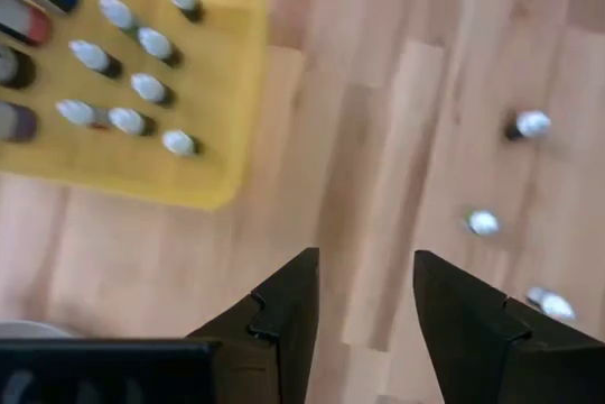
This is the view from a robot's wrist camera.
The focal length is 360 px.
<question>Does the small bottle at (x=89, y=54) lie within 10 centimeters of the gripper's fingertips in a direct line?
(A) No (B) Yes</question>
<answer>A</answer>
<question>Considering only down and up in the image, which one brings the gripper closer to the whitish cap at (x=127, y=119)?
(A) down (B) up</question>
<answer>B</answer>
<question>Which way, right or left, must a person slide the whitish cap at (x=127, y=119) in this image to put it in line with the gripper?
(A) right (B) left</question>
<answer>A</answer>
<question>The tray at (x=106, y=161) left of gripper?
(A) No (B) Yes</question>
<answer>B</answer>
